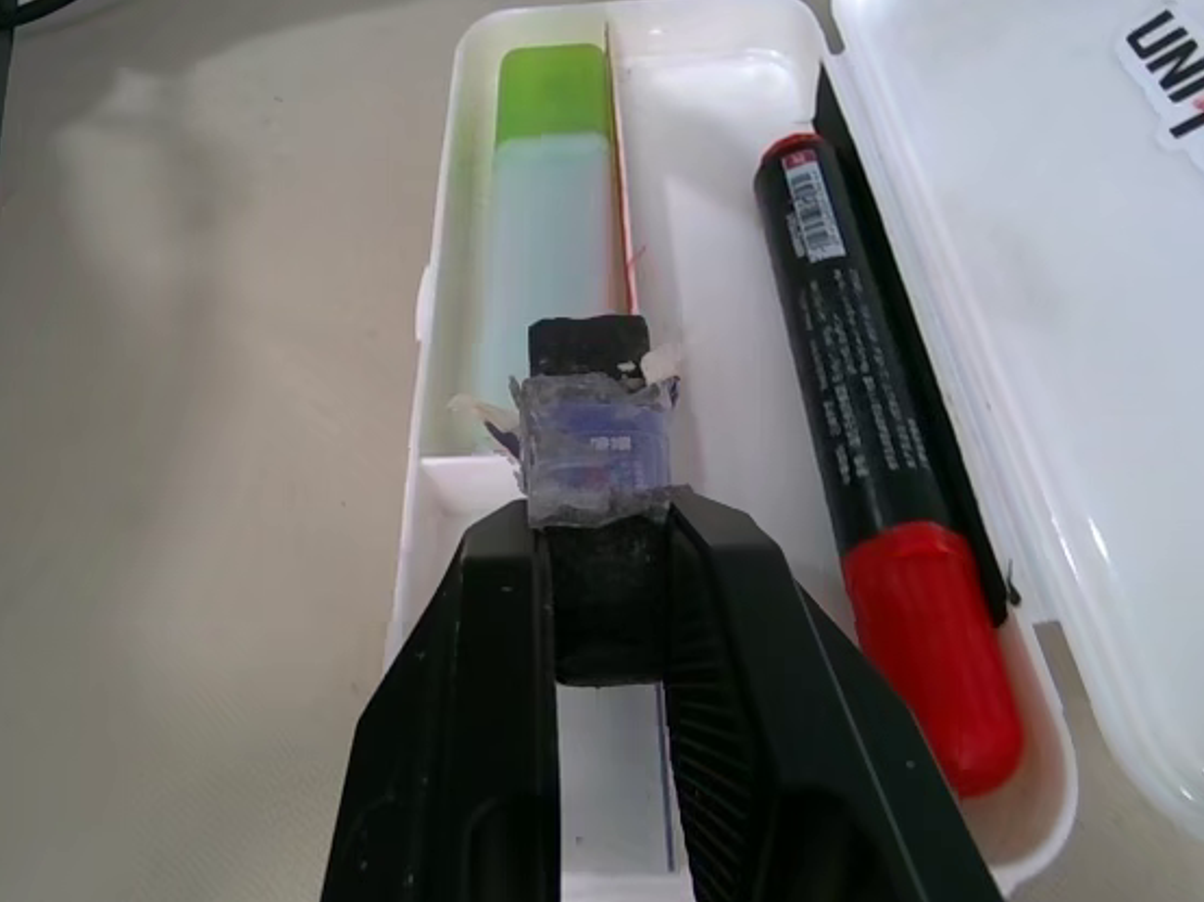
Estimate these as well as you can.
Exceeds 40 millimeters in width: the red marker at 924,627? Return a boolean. False
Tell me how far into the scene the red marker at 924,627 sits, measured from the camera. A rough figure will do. 12 centimeters
